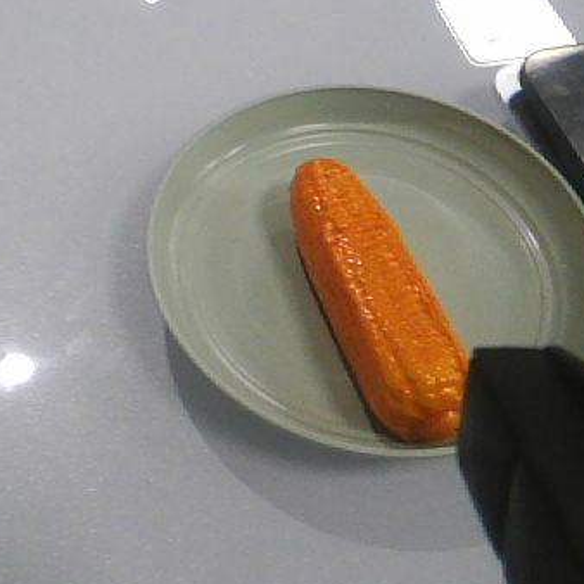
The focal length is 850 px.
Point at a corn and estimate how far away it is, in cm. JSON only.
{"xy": [399, 342], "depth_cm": 32.1}
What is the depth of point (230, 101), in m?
0.46
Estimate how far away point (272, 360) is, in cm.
35.1
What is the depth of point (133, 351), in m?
0.36
